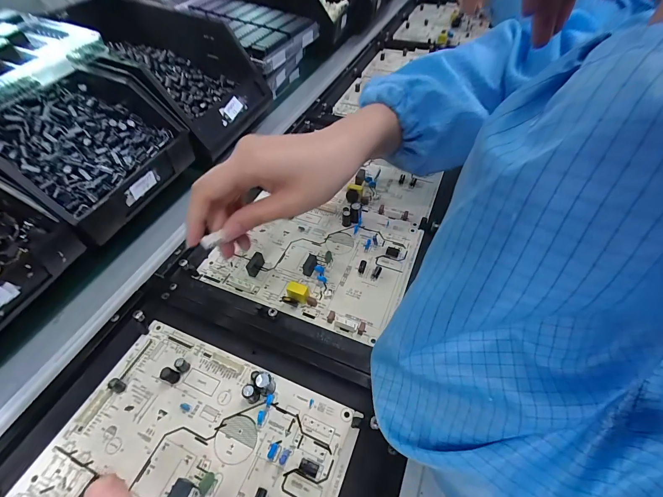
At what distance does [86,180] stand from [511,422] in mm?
367

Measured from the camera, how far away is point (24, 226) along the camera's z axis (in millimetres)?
280

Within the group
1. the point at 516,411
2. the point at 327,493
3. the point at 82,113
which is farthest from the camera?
the point at 82,113

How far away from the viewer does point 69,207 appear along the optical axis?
0.282 metres

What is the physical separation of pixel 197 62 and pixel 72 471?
47.3 centimetres

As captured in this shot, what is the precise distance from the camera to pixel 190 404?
0.793 ft

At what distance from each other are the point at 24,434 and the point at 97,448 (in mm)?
58

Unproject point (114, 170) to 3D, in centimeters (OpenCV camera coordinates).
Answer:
(-21.0, -7.6, 30.6)

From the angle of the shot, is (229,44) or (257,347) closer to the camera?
(257,347)

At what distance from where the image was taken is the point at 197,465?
0.218 metres

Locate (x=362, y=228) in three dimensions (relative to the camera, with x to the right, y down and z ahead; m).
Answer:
(0.034, -0.022, 0.348)

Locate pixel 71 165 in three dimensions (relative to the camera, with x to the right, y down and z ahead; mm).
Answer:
(-244, -78, 297)

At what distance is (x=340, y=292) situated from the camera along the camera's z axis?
0.300 meters

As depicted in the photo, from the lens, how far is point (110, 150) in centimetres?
32.4

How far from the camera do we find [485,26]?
0.735 meters

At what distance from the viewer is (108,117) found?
33.6 centimetres

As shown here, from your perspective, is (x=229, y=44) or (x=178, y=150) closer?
(x=178, y=150)

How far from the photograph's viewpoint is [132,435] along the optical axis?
0.753ft

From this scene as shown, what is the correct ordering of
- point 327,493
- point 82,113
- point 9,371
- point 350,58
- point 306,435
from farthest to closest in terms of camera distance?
point 350,58 → point 82,113 → point 9,371 → point 306,435 → point 327,493

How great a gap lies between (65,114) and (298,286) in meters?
0.298

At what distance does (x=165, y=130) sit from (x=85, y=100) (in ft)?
0.274

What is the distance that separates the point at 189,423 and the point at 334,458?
0.360ft

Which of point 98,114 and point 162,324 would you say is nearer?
point 162,324
